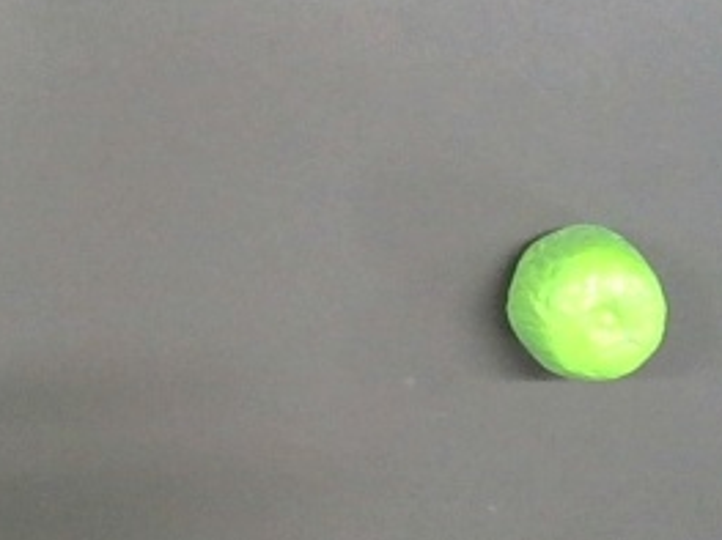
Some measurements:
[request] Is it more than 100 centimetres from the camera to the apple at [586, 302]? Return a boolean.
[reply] False
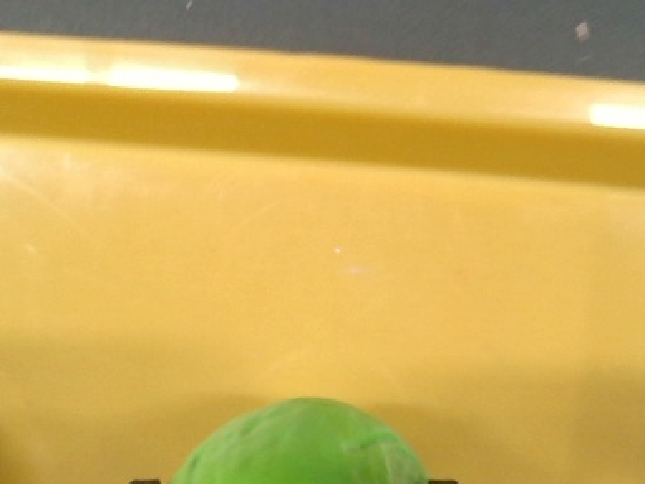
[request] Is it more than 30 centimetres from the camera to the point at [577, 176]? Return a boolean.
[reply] False
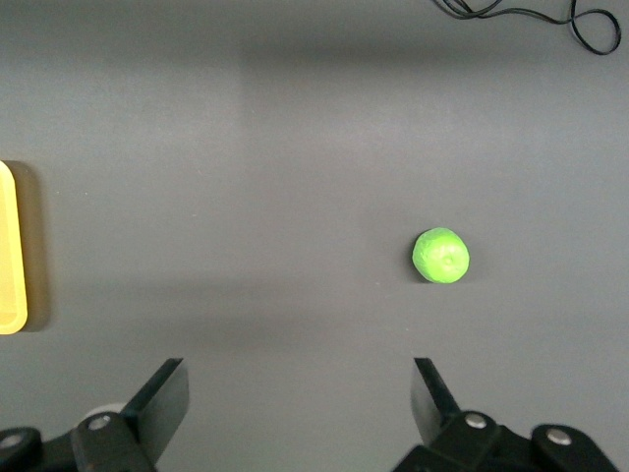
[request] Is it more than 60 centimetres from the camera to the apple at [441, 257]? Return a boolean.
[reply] False
